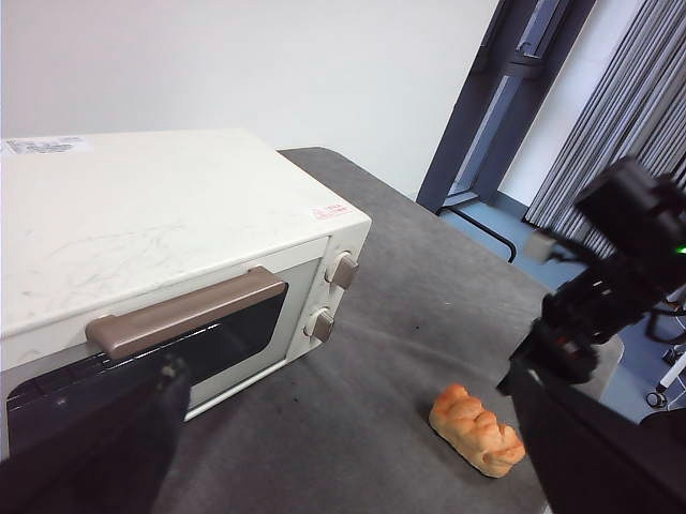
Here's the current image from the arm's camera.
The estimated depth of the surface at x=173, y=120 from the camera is 84 centimetres.
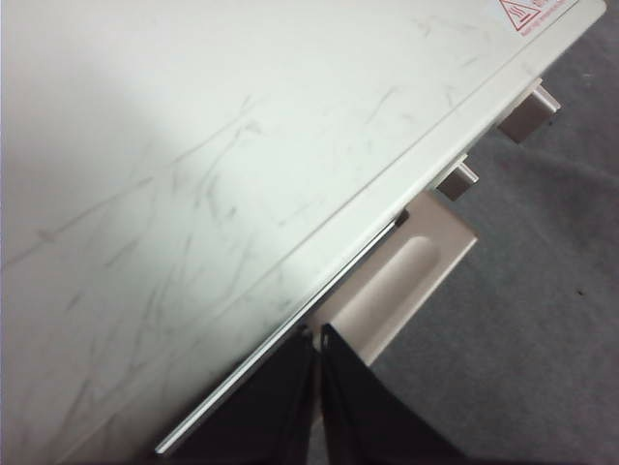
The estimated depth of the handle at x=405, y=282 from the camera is 14 centimetres.
